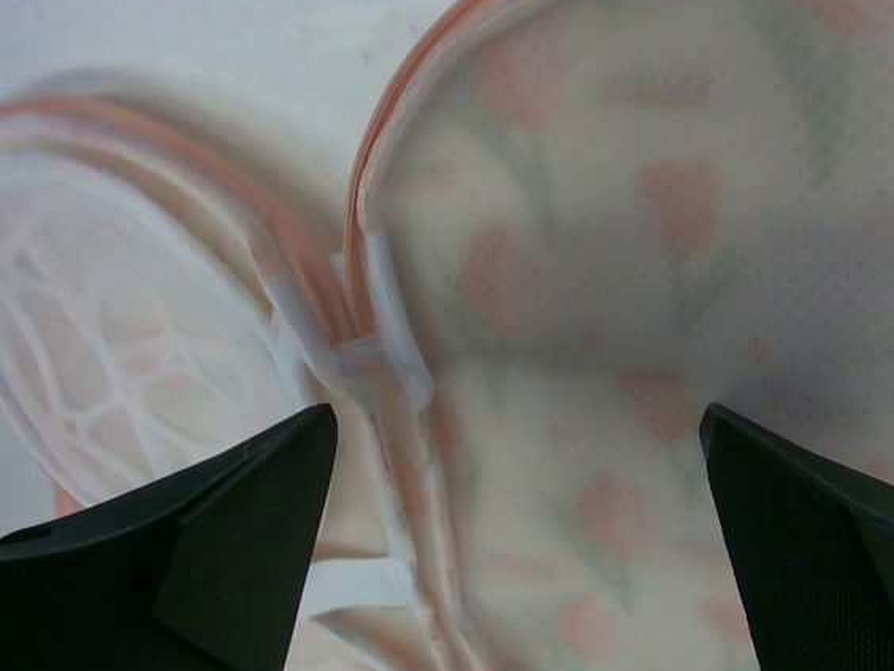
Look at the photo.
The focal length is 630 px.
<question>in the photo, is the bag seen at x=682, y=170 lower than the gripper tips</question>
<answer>No.</answer>
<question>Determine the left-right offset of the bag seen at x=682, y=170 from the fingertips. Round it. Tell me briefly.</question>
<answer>That's 3cm right.</answer>
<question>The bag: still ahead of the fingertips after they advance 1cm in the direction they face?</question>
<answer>yes</answer>
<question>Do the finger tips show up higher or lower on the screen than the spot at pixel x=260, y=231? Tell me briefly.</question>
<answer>The finger tips are lower in the frame.</answer>
